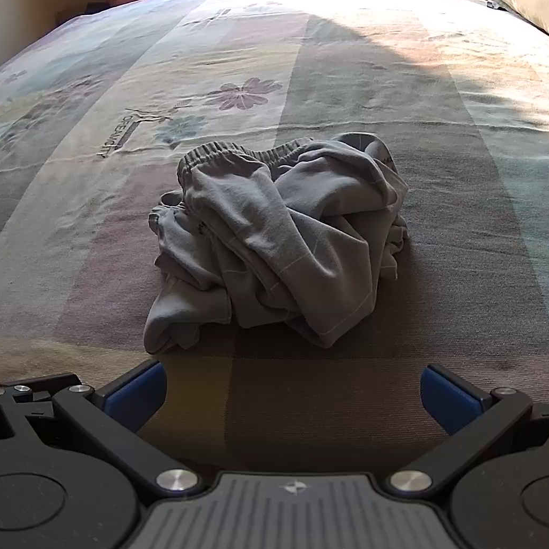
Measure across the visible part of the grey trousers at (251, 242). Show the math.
Real span ≈ 18.1 cm
Edge pixels: (159, 245), (404, 238)
Span in the image = √((404 − 159)² + (245 − 238)²) = 245 px
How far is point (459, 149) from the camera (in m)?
0.394
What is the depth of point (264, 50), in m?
0.624
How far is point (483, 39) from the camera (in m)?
0.620
